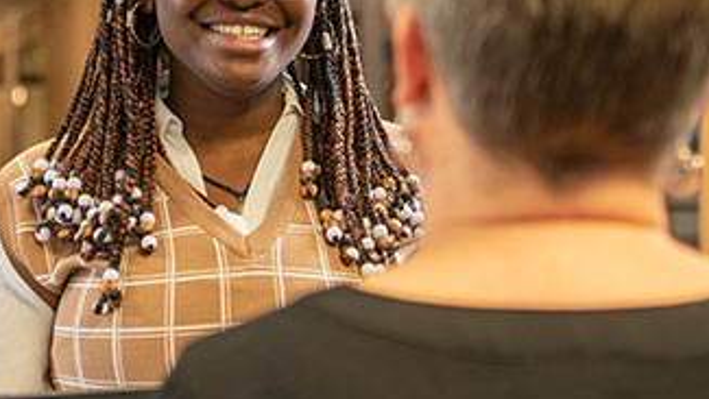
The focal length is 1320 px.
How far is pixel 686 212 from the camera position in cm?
417

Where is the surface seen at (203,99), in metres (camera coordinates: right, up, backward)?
(-0.16, 0.11, -1.40)

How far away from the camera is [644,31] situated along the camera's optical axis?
1.74 feet

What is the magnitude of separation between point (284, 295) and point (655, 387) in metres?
0.80

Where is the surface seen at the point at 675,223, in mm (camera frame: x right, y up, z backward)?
(995, -74, -4156)

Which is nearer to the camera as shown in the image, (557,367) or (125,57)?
(557,367)

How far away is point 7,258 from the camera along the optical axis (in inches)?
51.2

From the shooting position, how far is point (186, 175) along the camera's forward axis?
137 cm

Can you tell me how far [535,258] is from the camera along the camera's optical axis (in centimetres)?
55

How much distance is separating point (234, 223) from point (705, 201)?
8.71 feet

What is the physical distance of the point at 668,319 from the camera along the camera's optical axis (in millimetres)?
535

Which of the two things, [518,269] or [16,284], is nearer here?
[518,269]

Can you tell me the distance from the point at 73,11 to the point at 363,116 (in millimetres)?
7063

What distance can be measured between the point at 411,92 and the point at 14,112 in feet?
34.2

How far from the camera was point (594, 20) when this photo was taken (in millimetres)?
526

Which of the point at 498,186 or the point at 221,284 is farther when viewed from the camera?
the point at 221,284

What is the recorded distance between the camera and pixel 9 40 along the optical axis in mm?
11239

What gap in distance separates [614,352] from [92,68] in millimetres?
1072

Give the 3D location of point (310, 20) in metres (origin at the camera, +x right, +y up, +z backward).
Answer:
(-0.05, 0.19, -1.38)

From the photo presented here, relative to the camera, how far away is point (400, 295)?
54 cm
